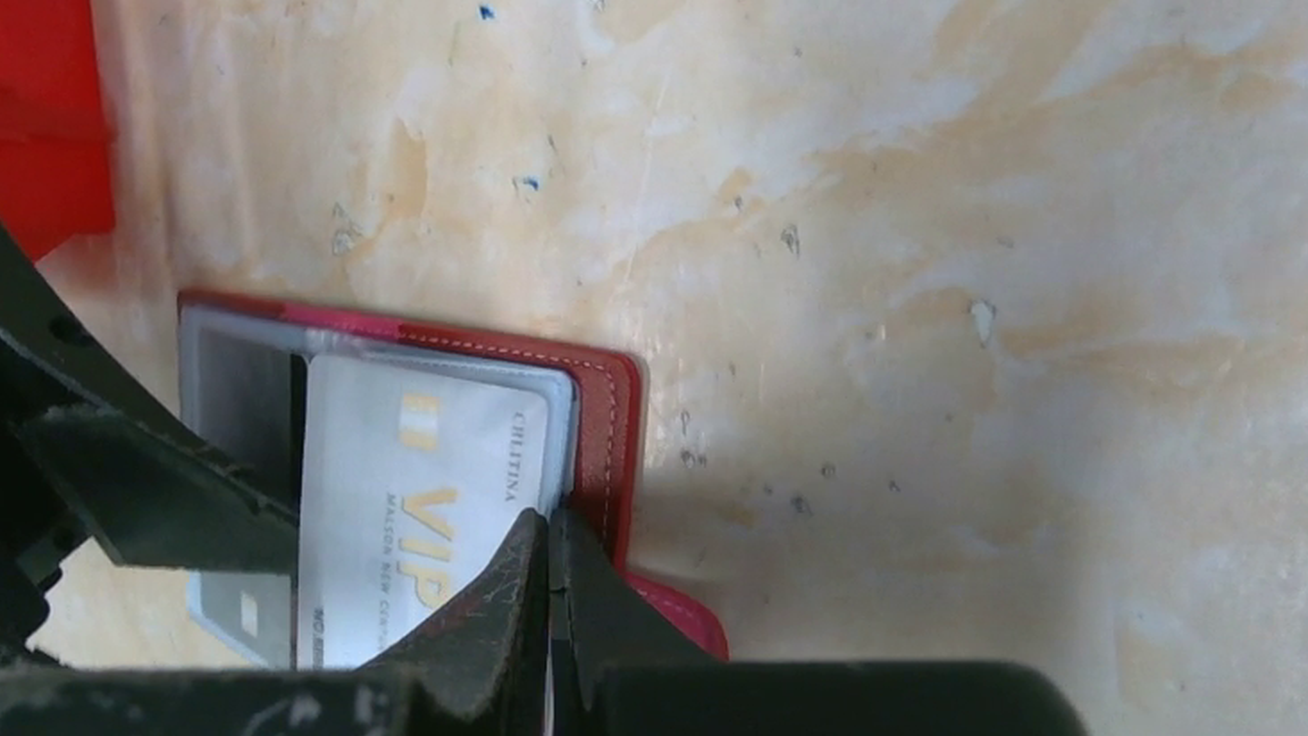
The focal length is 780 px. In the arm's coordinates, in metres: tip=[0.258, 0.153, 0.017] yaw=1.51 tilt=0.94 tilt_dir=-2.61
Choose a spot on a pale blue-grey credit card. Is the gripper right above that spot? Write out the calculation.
Pale blue-grey credit card: pixel (390, 492)
Where the gripper would land: (577, 514)
Gap right in the image ≈ -0.036 m
Gap up in the image ≈ 0.003 m
Image right, in the arm's axes = (cos(yaw), sin(yaw)) = (cos(1.51), sin(1.51)) = (0.061, 0.998)
Image up, in the arm's axes = (-sin(yaw), cos(yaw)) = (-0.998, 0.061)
Move = gap right * image right + gap up * image up = -0.036 * (0.061, 0.998) + 0.003 * (-0.998, 0.061) = (-0.005, -0.036) m
New position = tip + move = (0.258, 0.153) + (-0.005, -0.036) = (0.253, 0.117) m
Distance to move = sqrt((-0.005)^2 + (-0.036)^2) = 0.036 m
Lined up (within 0.02 m)? 0.036 >= 0.02, so no
